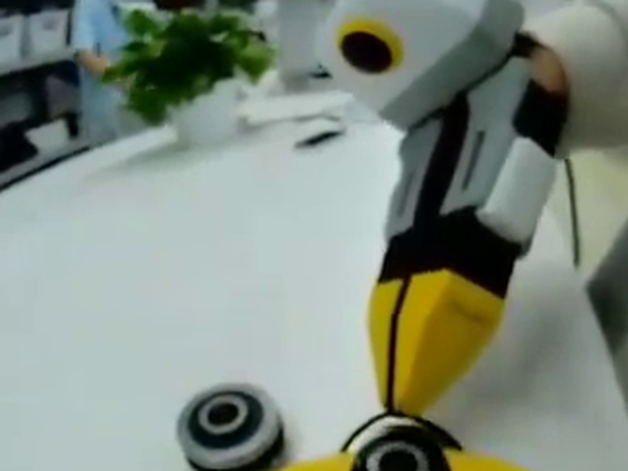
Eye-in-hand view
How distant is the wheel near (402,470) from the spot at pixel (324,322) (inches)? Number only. 4.6
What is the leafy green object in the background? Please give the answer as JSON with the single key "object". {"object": "potted plant"}
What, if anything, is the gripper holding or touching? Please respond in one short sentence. The yellow gripper appears to be touching a round object with a dark ring at the bottom of the image.
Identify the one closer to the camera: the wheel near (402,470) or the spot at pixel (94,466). wheel near (402,470)
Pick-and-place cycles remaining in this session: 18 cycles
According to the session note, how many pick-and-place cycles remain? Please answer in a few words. 18 cycles
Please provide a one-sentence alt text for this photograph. A grey, black and yellow robotic gripper reaches down over a white table in a blurry indoor room.
